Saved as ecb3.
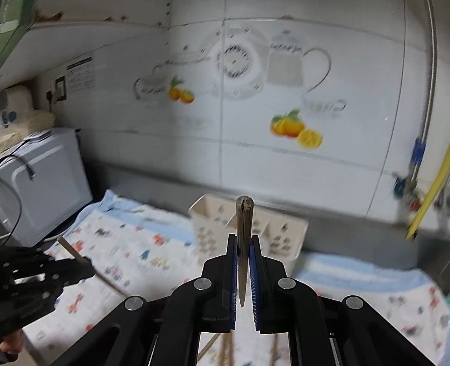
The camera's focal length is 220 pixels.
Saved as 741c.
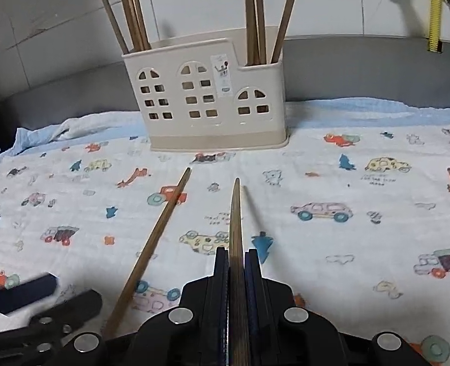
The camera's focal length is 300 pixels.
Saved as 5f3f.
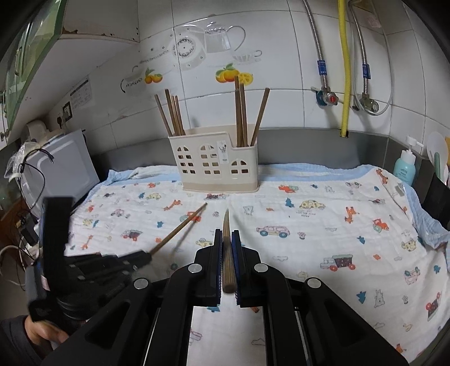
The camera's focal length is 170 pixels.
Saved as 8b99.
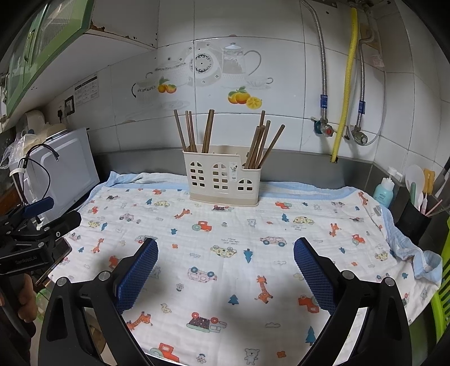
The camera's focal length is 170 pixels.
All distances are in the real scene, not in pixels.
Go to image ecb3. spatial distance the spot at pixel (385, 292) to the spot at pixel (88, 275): 52.9 centimetres
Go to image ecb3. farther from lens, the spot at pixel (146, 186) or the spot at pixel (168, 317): the spot at pixel (146, 186)
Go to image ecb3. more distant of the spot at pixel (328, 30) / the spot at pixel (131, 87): the spot at pixel (131, 87)
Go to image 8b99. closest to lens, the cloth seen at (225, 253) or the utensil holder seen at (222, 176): the cloth
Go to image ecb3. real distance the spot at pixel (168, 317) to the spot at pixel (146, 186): 53.6 centimetres
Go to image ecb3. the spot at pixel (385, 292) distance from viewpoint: 33.5 centimetres
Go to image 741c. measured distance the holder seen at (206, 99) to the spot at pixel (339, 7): 26.1 centimetres
